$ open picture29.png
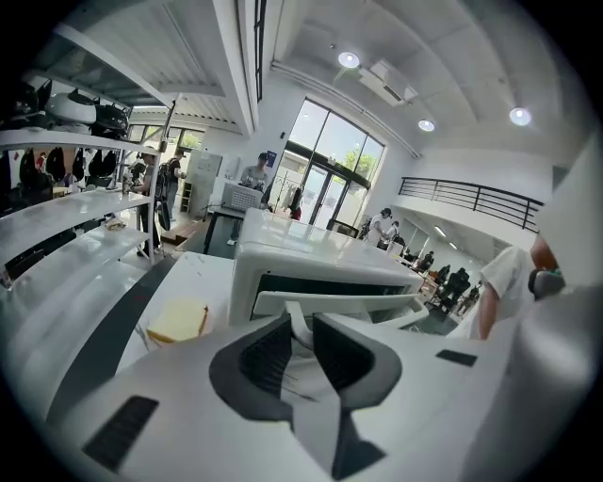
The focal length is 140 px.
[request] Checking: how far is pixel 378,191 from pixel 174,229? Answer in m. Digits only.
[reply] 6.26
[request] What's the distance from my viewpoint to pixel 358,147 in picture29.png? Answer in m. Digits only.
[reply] 4.50
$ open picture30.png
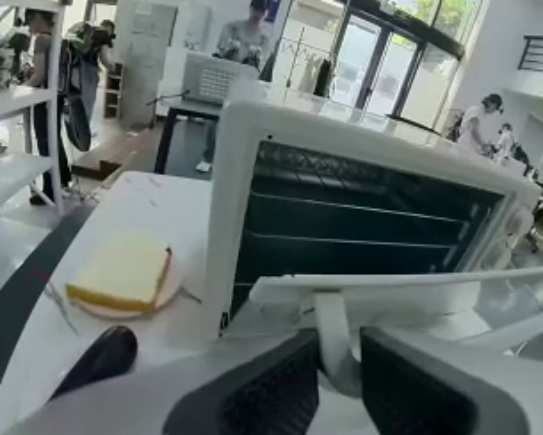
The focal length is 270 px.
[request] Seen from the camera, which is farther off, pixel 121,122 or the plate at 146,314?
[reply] pixel 121,122
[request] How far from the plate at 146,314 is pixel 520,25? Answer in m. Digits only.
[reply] 6.91
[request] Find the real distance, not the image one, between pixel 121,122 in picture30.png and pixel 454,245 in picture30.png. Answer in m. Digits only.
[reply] 4.87
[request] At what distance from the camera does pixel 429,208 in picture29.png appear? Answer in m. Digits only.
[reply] 3.75
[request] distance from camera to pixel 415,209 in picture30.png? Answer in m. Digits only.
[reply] 0.28
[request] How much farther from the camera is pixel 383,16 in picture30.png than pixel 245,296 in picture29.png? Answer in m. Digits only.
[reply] 3.54
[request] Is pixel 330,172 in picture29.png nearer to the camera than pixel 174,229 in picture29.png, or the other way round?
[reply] pixel 174,229 in picture29.png
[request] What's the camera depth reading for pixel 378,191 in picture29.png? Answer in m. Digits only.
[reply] 4.82
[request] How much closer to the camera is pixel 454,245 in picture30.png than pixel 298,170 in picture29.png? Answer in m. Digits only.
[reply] 4.05
